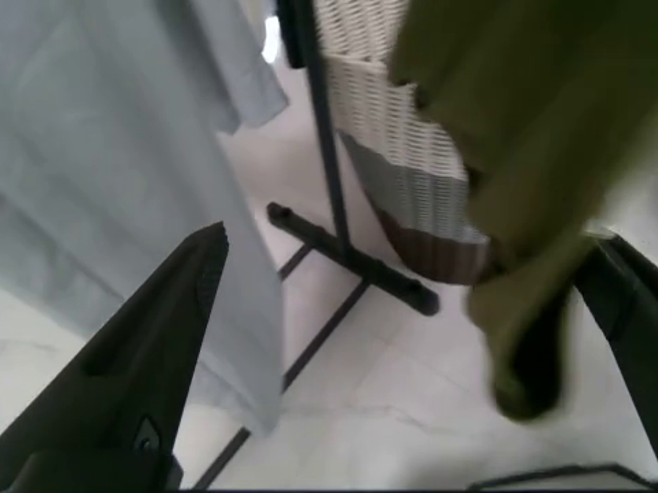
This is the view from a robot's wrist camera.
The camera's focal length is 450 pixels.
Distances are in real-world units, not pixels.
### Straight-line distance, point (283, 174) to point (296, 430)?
Just about 548 millimetres.

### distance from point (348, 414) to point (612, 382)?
I get 427 millimetres.

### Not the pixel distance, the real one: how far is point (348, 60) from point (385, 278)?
Best guess: 421 millimetres.

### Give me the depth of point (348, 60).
It's roughly 508 millimetres from the lens.

